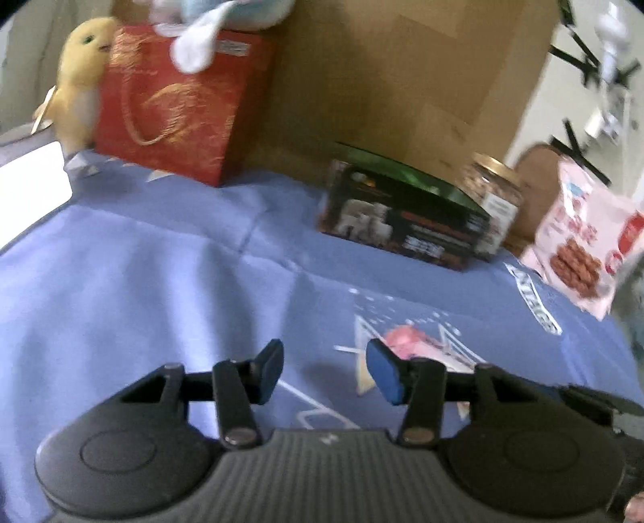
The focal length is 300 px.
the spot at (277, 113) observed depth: 39.5 centimeters
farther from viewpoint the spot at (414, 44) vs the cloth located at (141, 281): the spot at (414, 44)
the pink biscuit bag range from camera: 37.1 centimeters
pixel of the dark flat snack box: (406, 219)
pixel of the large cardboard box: (402, 73)
